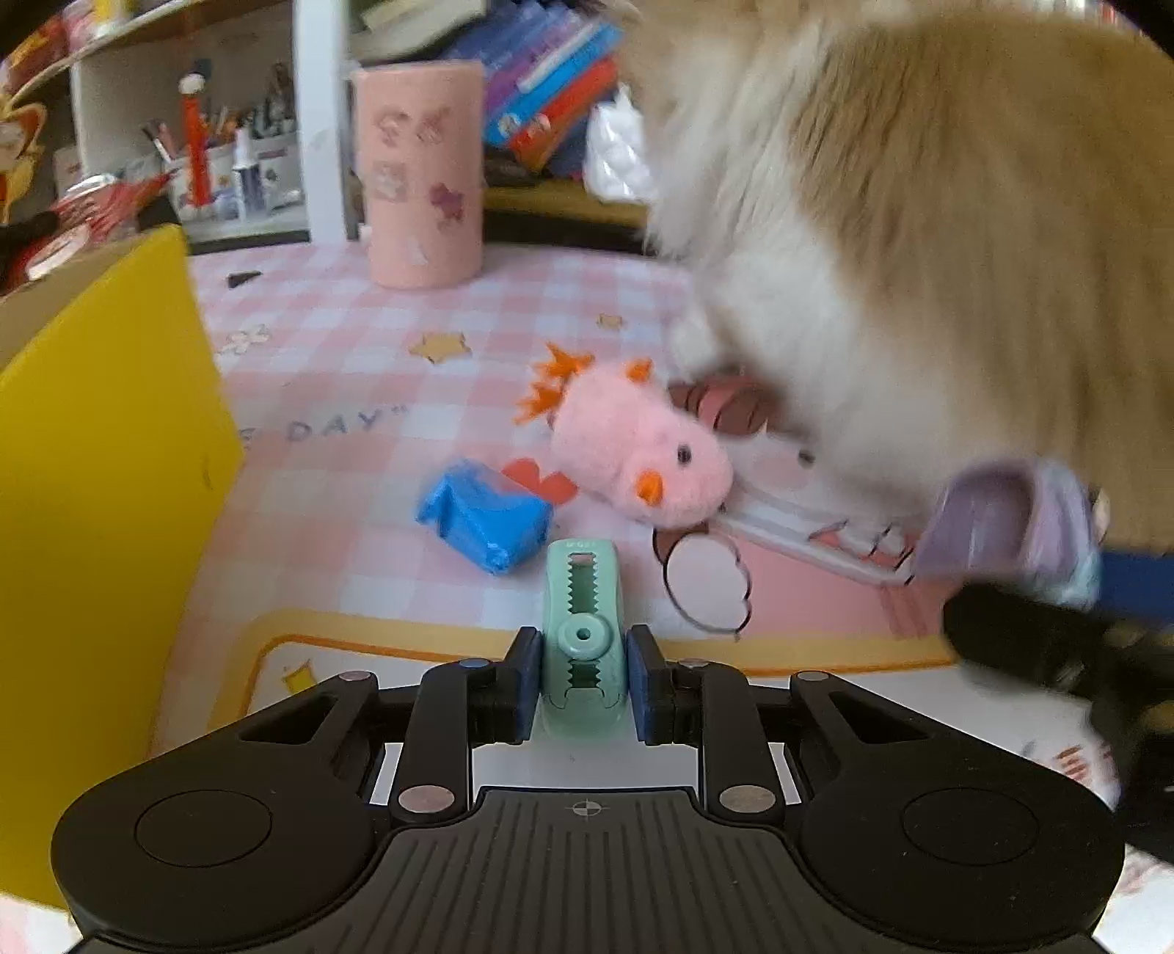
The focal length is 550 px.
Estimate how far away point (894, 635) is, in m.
0.191
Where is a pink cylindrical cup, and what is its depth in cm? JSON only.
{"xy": [417, 114], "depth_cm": 25.7}
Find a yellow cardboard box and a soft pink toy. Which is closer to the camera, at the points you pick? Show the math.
Yellow cardboard box: pixel (119, 448), depth: about 12.5 cm
Soft pink toy: pixel (621, 442), depth: about 19.6 cm
Compare the depths: 12.5 < 19.6
Closer to the camera: yellow cardboard box
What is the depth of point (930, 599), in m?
0.205
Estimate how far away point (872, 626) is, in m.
0.194
